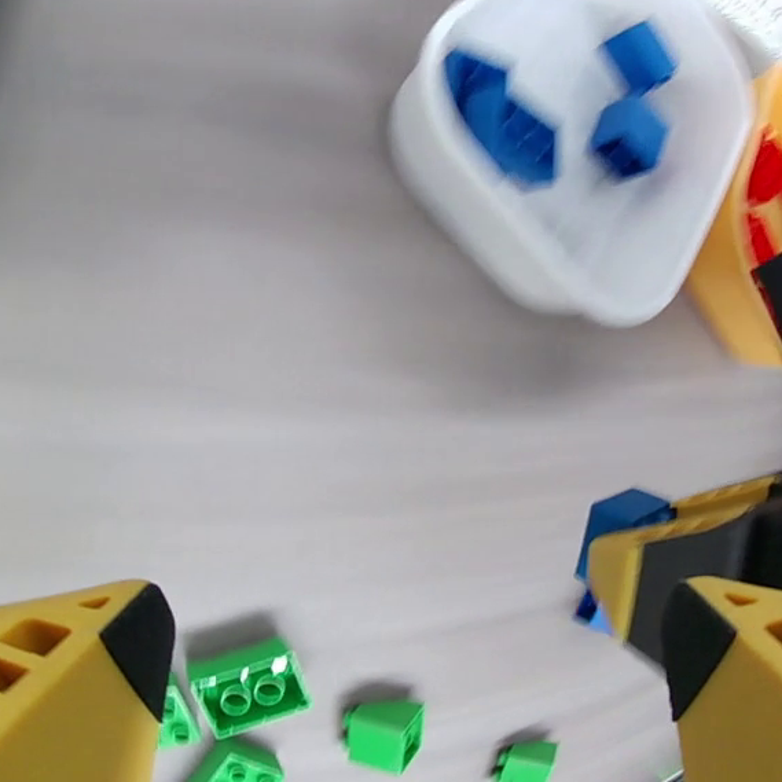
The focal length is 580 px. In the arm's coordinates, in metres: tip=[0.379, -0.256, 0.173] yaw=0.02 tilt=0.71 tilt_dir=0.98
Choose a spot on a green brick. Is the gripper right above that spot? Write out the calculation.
Green brick: at (249, 687)
Spot straight below the gripper: (235, 495)
Offset right in the picture ≈ -0.001 m
Offset up in the picture ≈ -0.087 m
Picture right, in the arm's axes = (cos(yaw), sin(yaw)) = (cos(0.02), sin(0.02)) = (1.000, 0.020)
Picture up, in the arm's axes = (-sin(yaw), cos(yaw)) = (-0.020, 1.000)
Move = offset right · picture right + offset up · picture up = -0.001 · (1.000, 0.020) + (-0.087) · (-0.020, 1.000) = (0.001, -0.087) m
New position = tip + move = (0.379, -0.256) + (0.001, -0.087) = (0.380, -0.343) m
Distance to move = √(0.001² + (-0.087)²) = 0.087 m
Lined up (within 0.02 m)? 0.087 ≥ 0.02, so no
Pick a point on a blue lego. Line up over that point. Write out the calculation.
Blue lego: at (630, 133)
Spot straight below the gripper: (235, 495)
Offset right in the picture ≈ 0.195 m
Offset up in the picture ≈ 0.187 m
Picture right, in the arm's axes = (cos(yaw), sin(yaw)) = (cos(0.02), sin(0.02)) = (1.000, 0.020)
Picture up, in the arm's axes = (-sin(yaw), cos(yaw)) = (-0.020, 1.000)
Move = offset right · picture right + offset up · picture up = 0.195 · (1.000, 0.020) + 0.187 · (-0.020, 1.000) = (0.191, 0.191) m
New position = tip + move = (0.379, -0.256) + (0.191, 0.191) = (0.570, -0.065) m
Distance to move = √(0.191² + 0.191²) = 0.270 m
Lined up already (within 0.02 m)? 0.270 ≥ 0.02, so no
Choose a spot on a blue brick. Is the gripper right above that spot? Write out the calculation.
Blue brick: at (638, 52)
Spot straight below the gripper: (235, 495)
Offset right in the picture ≈ 0.219 m
Offset up in the picture ≈ 0.256 m
Picture right, in the arm's axes = (cos(yaw), sin(yaw)) = (cos(0.02), sin(0.02)) = (1.000, 0.020)
Picture up, in the arm's axes = (-sin(yaw), cos(yaw)) = (-0.020, 1.000)
Move = offset right · picture right + offset up · picture up = 0.219 · (1.000, 0.020) + 0.256 · (-0.020, 1.000) = (0.214, 0.260) m
New position = tip + move = (0.379, -0.256) + (0.214, 0.260) = (0.593, 0.004) m
Distance to move = √(0.214² + 0.260²) = 0.337 m
Lined up (within 0.02 m)? 0.337 ≥ 0.02, so no
